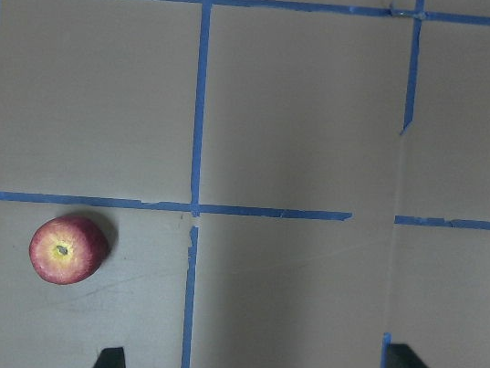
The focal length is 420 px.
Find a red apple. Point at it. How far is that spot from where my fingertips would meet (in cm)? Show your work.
Where the fingertips would meet: at (252, 354), depth ≈ 16.0 cm
Red apple: at (67, 248), depth ≈ 43.9 cm
Ahead = object depth − fingertip depth = 43.9 − 16.0 = 27.9 cm
Right of the fingertips ≈ -17.0 cm
Down from the fingertips ≈ -1.0 cm
Distance = √(ahead² + right² + down²) = √(27.9² + (-17.0)² + (-1.0)²) = 32.7 cm
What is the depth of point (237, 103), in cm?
48.8
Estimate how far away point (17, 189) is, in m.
0.49
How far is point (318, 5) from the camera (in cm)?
48.1
